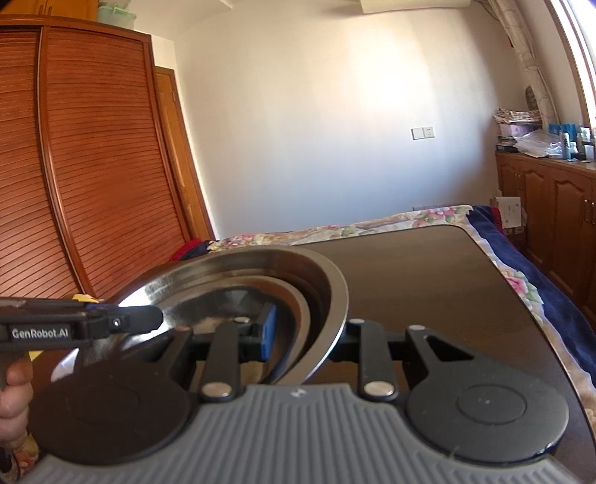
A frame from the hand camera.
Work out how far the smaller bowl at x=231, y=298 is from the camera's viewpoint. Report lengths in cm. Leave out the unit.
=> 16.5
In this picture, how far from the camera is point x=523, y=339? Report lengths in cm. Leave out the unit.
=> 15.0
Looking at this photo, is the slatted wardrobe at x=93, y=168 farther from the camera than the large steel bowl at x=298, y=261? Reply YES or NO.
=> YES
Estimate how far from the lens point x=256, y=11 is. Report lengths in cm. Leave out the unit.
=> 159.5
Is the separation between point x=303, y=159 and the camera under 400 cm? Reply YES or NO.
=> YES
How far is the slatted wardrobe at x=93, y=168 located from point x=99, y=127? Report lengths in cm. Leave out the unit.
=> 18.8
